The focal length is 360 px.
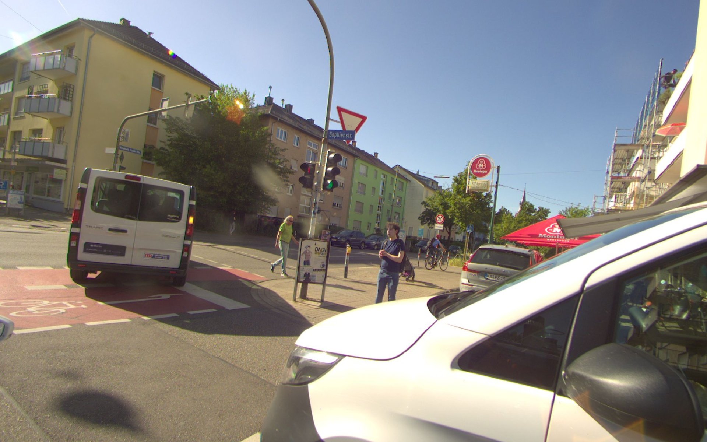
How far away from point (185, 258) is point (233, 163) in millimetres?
20190

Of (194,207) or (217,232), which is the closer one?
(194,207)

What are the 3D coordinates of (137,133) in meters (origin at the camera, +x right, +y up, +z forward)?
(-16.33, 7.03, 27.33)

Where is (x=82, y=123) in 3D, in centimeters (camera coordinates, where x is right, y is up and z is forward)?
(-1825, 688, 2433)

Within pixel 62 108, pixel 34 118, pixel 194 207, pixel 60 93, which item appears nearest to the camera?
pixel 194 207

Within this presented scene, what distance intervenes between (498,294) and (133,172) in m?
30.9

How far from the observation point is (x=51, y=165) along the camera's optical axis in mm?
23282

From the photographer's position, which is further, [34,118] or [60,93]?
[34,118]

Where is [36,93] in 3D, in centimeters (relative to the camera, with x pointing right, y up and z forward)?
(-2133, 887, 2435)

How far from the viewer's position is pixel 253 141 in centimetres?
2423

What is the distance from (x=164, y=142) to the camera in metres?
29.0

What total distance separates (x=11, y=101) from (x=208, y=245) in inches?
1110

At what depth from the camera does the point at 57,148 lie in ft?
77.6

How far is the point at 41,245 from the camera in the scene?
9.49 metres

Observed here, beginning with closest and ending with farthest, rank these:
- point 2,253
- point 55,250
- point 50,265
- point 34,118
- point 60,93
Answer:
1. point 50,265
2. point 2,253
3. point 55,250
4. point 60,93
5. point 34,118

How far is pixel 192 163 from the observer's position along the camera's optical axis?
24.6 meters

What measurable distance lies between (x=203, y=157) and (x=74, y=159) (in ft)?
26.7

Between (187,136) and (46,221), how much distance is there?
35.0 feet

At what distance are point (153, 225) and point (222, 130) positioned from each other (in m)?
22.0

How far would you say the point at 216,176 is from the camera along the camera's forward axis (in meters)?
23.6

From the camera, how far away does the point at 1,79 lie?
119ft

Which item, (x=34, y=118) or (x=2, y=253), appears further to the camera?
(x=34, y=118)

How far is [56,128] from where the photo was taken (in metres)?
25.7
